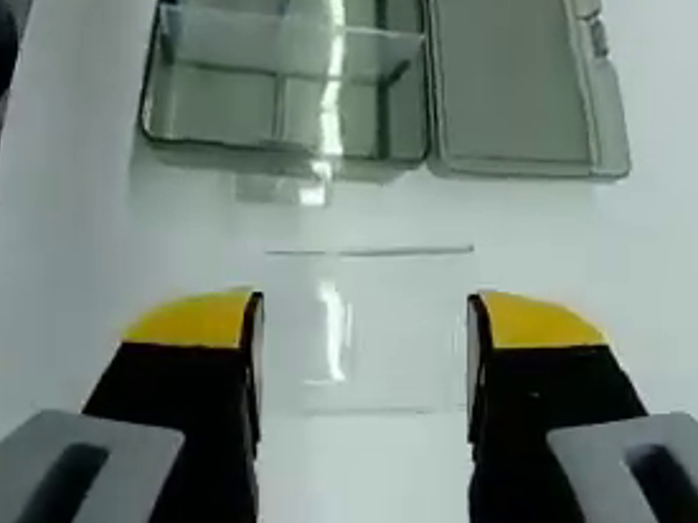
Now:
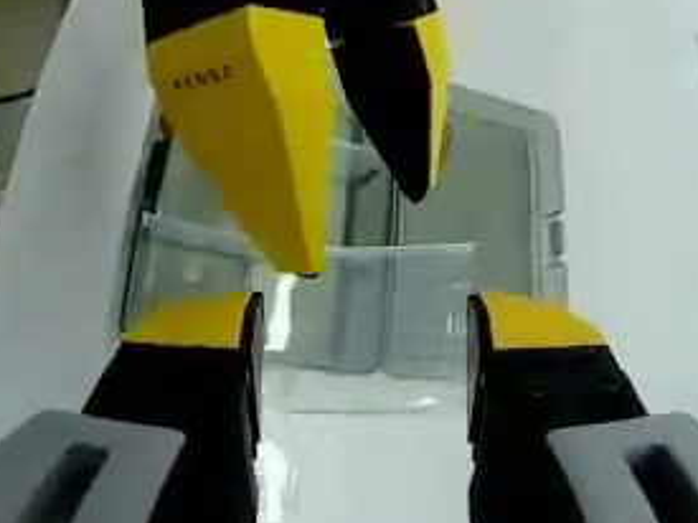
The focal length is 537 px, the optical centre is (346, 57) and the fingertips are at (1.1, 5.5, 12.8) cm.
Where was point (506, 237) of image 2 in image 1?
[545, 42]
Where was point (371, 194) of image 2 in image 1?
out of view
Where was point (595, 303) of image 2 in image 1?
[649, 115]
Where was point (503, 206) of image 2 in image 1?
[538, 11]
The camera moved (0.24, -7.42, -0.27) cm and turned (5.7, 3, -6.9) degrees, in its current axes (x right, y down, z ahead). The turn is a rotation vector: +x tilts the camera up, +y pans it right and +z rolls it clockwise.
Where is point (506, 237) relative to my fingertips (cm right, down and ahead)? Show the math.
Same point in image 1: (545, 42)
Lens distortion: too large to triangulate
Depth by eye ~ 30.1 cm
Right of the camera ~ 9.6 cm
Down from the camera ~ 10.9 cm
From the fingertips = (right, down, depth) - fingertips = (9.6, 10.9, 30.1) - (1.1, 5.5, 12.8) = (8.5, 5.4, 17.3) cm
Is that point where the fingertips would close? no
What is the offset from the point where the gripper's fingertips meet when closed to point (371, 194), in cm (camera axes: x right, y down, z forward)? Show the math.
Same point in image 1: out of view, so can't triangulate
Depth by eye ~ 28.6 cm
Right of the camera ~ 1.4 cm
Down from the camera ~ 7.5 cm
From the fingertips = (right, down, depth) - fingertips = (1.4, 7.5, 28.6) - (1.1, 5.5, 12.8) = (0.3, 2.0, 15.8) cm
Is that point where the fingertips would close? no
